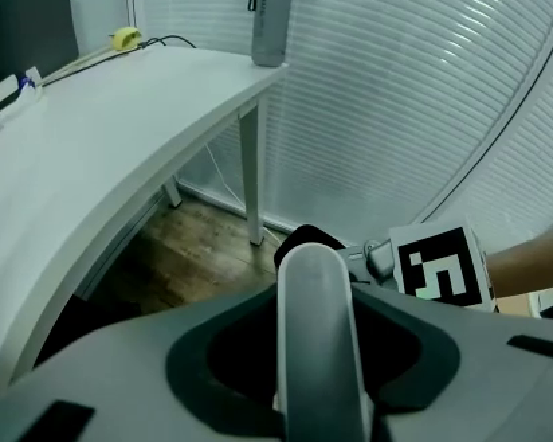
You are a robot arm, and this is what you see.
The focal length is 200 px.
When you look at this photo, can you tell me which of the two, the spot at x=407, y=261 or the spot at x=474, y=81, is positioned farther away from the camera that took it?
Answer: The spot at x=474, y=81.
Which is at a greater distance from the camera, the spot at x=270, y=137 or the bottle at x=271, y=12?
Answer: The spot at x=270, y=137, by depth.
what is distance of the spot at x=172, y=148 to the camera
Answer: 20.8 cm, roughly.
